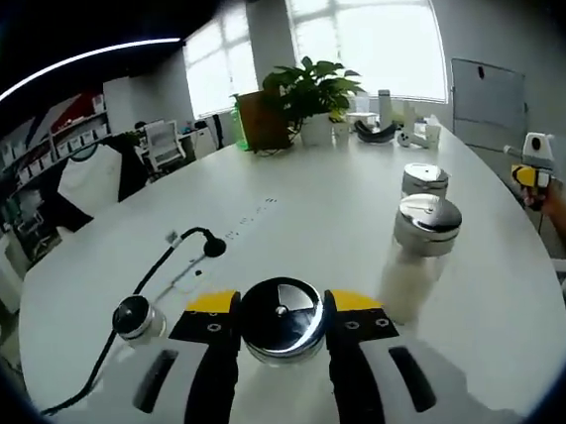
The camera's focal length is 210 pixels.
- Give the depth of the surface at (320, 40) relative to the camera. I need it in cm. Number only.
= 180.6
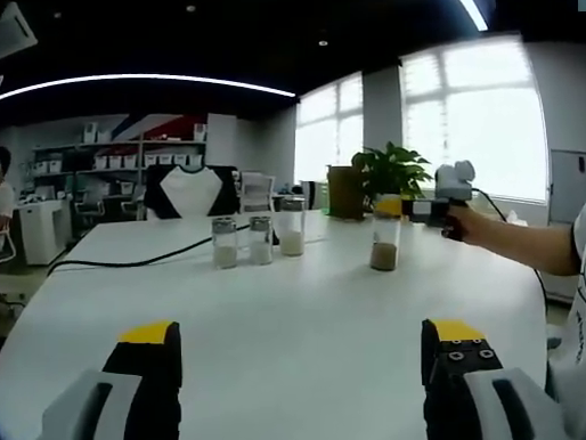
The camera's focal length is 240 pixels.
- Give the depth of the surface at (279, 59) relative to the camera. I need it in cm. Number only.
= 319.3
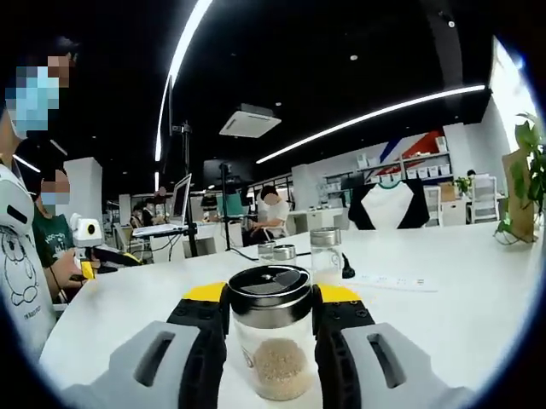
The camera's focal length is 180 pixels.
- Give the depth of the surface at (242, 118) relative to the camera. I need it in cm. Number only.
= 288.0
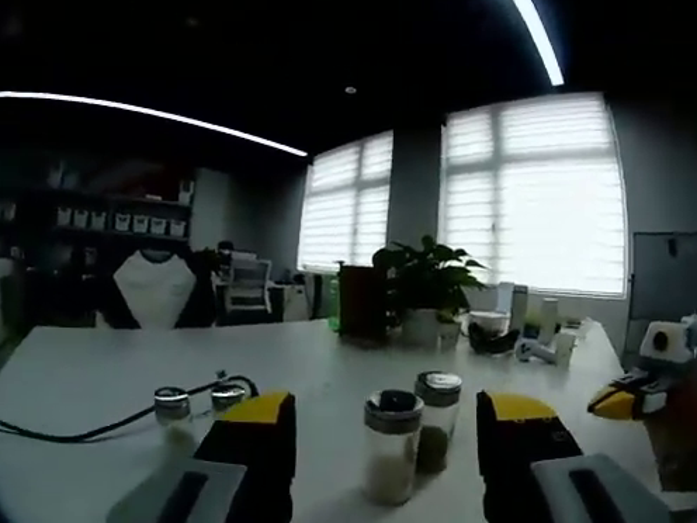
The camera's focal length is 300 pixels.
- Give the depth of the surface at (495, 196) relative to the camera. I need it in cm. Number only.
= 237.5
